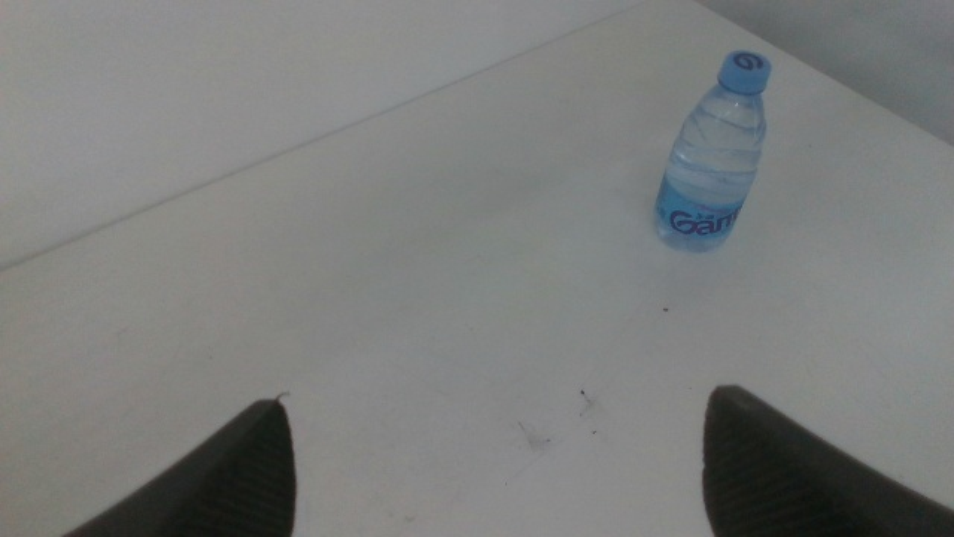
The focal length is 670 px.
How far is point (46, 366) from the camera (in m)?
0.499
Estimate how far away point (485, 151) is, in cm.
64.8
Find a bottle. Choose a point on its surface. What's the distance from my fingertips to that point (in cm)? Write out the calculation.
Where the fingertips would meet: pixel (505, 434), depth ≈ 11.9 cm
Bottle: pixel (717, 148), depth ≈ 47.5 cm
Ahead = object depth - fingertip depth = 47.5 - 11.9 = 35.6 cm
Right of the fingertips ≈ 16.0 cm
Down from the fingertips ≈ -11.6 cm
Straight-line distance = √(ahead² + right² + down²) = √(35.6² + 16.0² + (-11.6)²) = 40.7 cm
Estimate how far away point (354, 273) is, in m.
0.552
